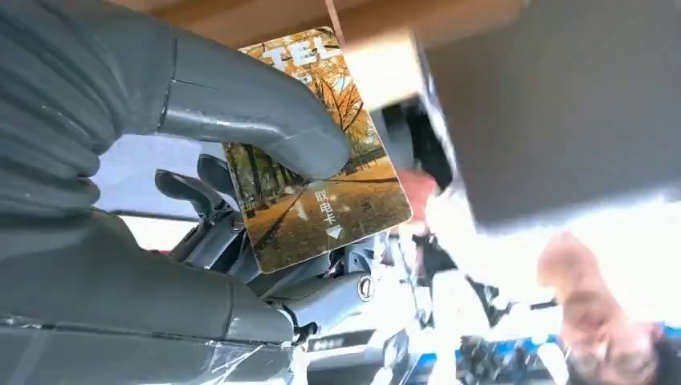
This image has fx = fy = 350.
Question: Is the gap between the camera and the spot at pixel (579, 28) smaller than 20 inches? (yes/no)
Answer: yes

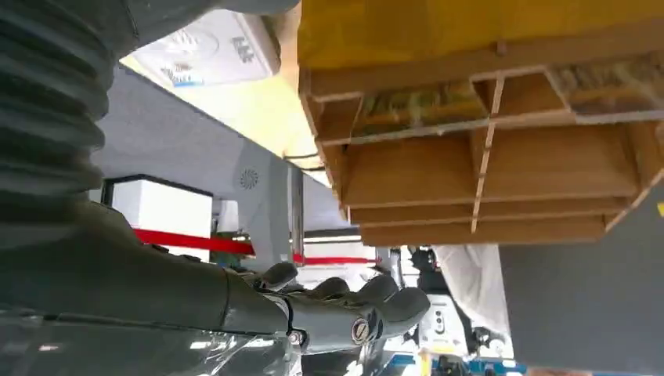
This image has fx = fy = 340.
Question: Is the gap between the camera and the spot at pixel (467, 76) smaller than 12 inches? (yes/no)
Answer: yes

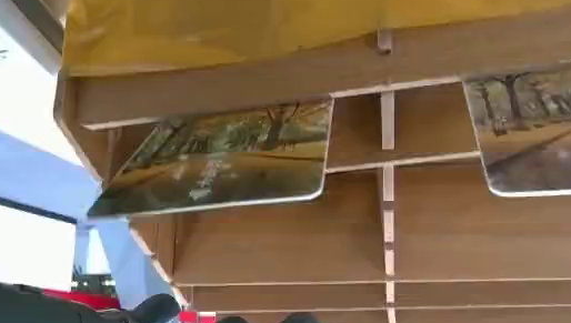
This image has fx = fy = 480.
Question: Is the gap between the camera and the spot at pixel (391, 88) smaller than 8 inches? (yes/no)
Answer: yes

